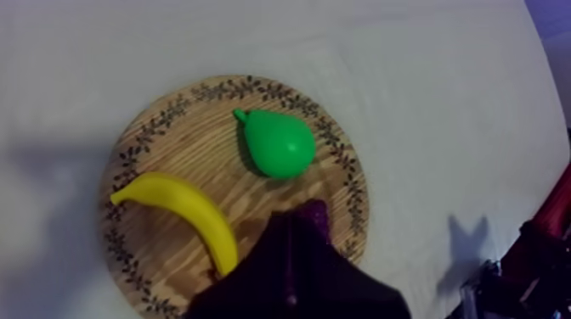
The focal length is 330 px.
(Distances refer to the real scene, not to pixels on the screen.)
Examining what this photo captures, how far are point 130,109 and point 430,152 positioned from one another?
44.0cm

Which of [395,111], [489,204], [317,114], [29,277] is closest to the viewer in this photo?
[29,277]

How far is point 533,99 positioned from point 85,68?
0.94 m

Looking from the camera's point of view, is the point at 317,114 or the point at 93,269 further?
the point at 317,114

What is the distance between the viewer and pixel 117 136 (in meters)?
0.34

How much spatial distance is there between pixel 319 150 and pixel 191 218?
0.610 ft

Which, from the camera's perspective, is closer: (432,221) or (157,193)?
(157,193)

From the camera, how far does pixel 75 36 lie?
0.32 meters

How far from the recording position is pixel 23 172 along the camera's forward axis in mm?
289

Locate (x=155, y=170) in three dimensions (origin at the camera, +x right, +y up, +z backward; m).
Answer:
(-0.141, -0.009, -0.341)

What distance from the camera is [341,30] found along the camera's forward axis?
18.28 inches

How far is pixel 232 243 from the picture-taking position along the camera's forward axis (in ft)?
1.11

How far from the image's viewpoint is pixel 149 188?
313 mm

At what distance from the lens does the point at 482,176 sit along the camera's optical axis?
1.775 ft

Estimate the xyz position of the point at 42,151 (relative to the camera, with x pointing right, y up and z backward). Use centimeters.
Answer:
(-27.7, 1.2, -30.1)

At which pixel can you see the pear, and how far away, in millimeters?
[279,144], 346 millimeters

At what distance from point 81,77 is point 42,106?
60mm

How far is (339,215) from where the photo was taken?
42.5cm
